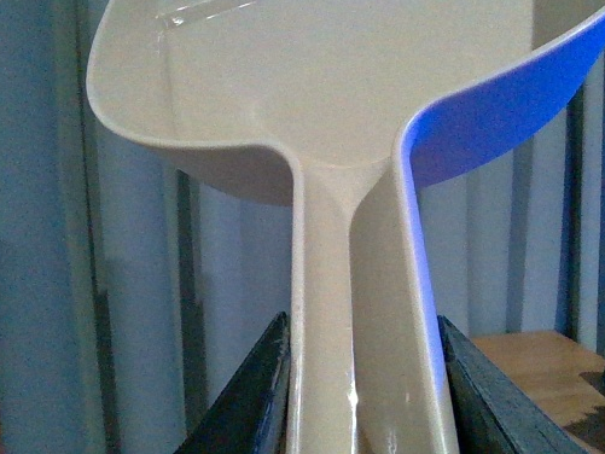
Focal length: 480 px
Q1. what is distance of the spot at (255, 106) to the camera
Answer in centimetres.
A1. 22.4 centimetres

Q2. Need depth of the spot at (70, 205) from the camera. Answer in centimetres.
A2. 72.9 centimetres

Q3. Tell me how far it is between the spot at (24, 190) and the spot at (255, 106). Answer in centimetres.
A3. 60.0 centimetres

Q4. what depth is the spot at (349, 360) at
Answer in centimetres.
A4. 10.0 centimetres

Q5. Distance, the spot at (310, 104) to the spot at (21, 223)? Answer in centimetres.
A5. 63.2 centimetres

Q6. The spot at (426, 330) from the spot at (349, 360), distance? Answer in centimetres.
A6. 2.3 centimetres

Q7. Could you estimate how far the spot at (21, 223) is from the camera? Answer in centimetres.
A7. 69.6 centimetres

Q8. Camera-to-spot at (426, 330) range? Answer in centimetres.
A8. 8.2 centimetres

